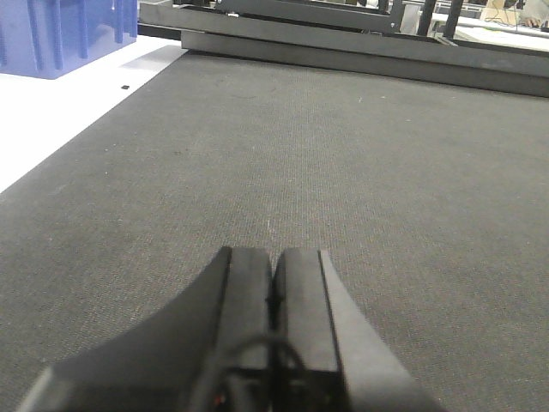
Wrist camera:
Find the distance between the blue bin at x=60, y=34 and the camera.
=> 73.6 centimeters.
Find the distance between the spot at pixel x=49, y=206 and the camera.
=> 36.7 centimeters.
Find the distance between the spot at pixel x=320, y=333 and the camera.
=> 8.2 centimeters.
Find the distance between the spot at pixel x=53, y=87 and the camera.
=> 70.0 centimeters.
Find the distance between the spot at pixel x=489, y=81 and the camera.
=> 101.0 centimeters.
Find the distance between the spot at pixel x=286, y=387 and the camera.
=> 7.5 centimeters.
